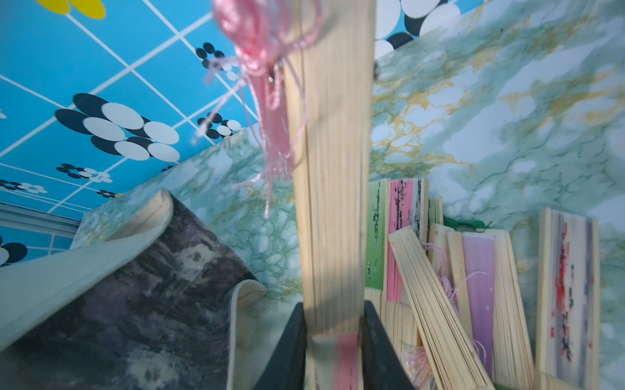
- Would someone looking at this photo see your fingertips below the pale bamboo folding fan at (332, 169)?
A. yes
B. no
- A
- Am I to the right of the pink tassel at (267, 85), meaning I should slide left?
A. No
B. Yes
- B
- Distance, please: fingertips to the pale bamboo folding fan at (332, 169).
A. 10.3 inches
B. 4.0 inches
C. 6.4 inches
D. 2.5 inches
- D
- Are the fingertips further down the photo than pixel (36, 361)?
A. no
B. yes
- A
